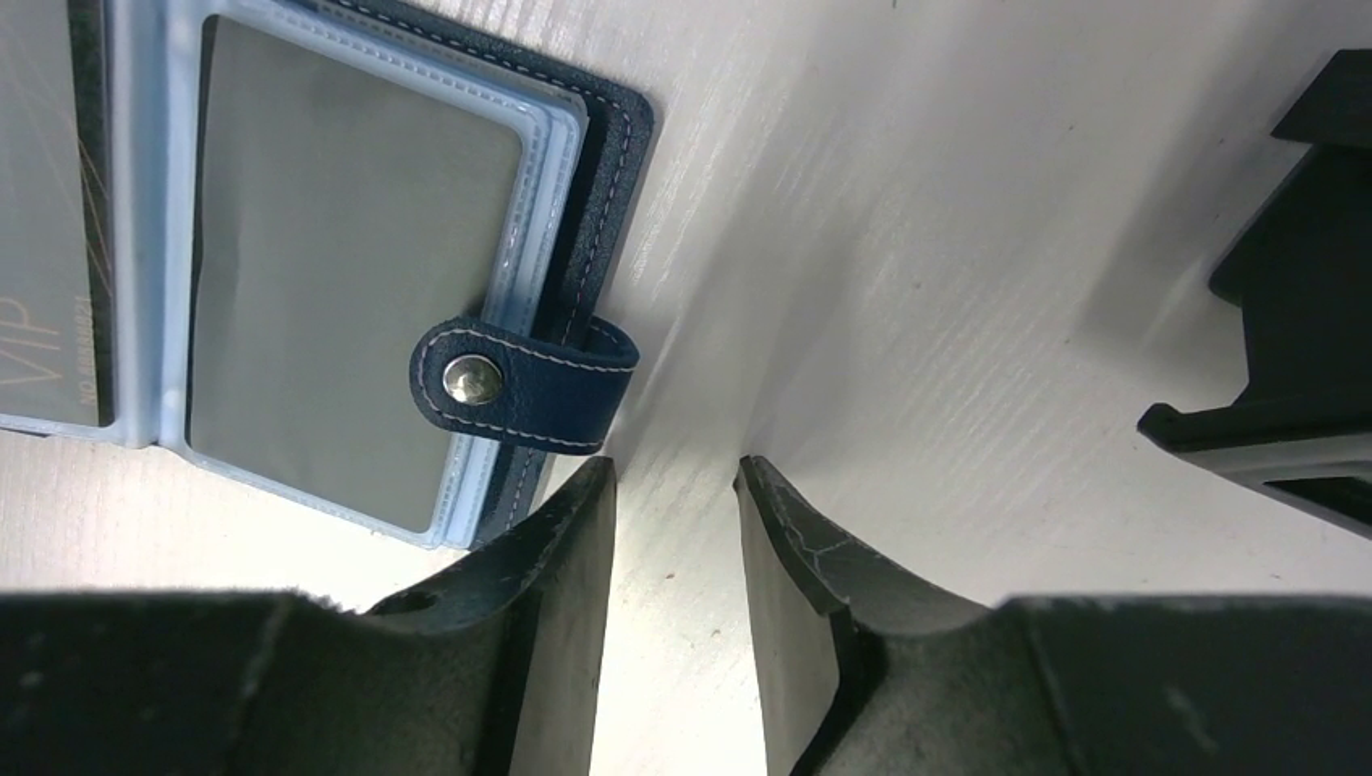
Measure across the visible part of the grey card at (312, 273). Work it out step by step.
Actual size ≈ 4.9 cm
Opposite edges: (198, 245), (470, 312)
Size in the image = sqrt((470 - 198)^2 + (312 - 245)^2) = 280 px
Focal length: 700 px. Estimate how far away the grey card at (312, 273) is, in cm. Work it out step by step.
Distance from the camera = focal length * actual size / size in the image = 700 * 4.9 / 280 = 12.3 cm
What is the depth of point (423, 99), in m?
0.114
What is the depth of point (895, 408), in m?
0.144
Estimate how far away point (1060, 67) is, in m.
0.116
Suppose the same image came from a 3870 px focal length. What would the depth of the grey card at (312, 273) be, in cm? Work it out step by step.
Distance from the camera = focal length * actual size / size in the image = 3870 * 4.9 / 280 = 67.7 cm
